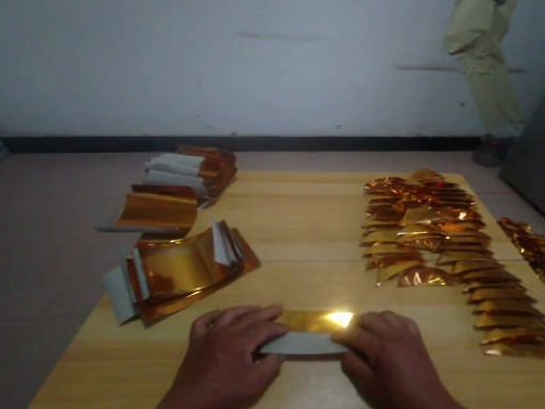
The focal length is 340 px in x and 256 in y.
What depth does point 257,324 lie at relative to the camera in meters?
0.413

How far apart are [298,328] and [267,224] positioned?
0.218 m

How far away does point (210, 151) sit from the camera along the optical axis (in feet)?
2.240

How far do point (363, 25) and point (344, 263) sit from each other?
133.8 cm

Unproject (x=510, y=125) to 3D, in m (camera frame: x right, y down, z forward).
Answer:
(1.292, -0.563, 1.618)

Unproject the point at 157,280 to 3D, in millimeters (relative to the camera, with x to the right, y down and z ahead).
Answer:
(-137, 123, 476)

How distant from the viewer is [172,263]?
49.9cm

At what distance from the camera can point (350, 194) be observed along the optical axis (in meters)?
0.652

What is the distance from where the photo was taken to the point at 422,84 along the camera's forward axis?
141.9cm

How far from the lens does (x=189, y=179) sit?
60.5 centimetres

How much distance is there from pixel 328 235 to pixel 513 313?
285 mm

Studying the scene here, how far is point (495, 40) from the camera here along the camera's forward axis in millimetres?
1231

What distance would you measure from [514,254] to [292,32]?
4.484 ft

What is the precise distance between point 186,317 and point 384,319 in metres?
0.241

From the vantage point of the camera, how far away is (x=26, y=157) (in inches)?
83.76

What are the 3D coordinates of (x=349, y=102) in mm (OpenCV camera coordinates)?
(364, -642, 1528)

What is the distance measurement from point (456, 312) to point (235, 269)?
297mm

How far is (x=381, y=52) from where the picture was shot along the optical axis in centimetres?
132.8
